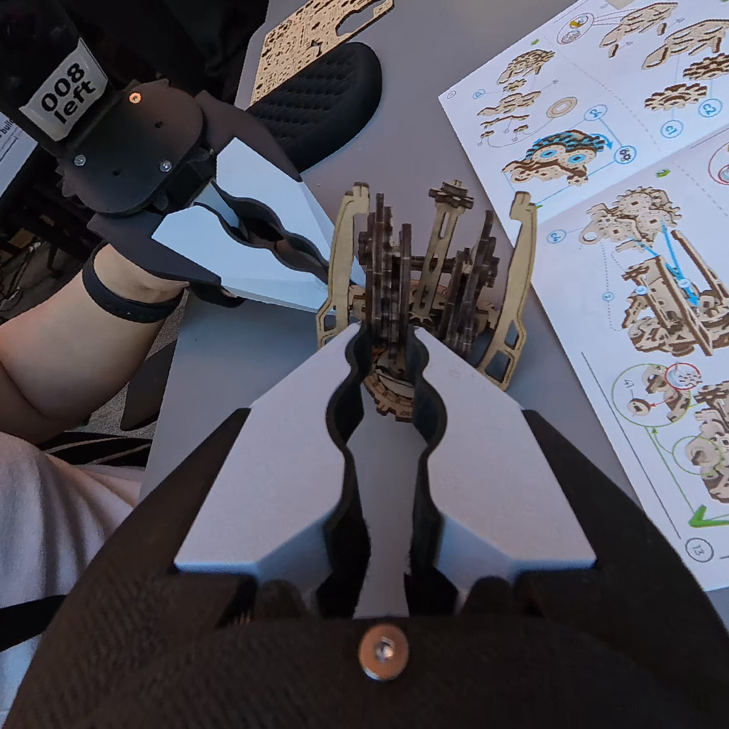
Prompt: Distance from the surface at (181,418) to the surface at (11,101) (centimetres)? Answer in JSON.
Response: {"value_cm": 18.1}

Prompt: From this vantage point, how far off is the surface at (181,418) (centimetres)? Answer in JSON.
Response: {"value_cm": 28.7}

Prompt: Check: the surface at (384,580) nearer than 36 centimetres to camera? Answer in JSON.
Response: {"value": true}

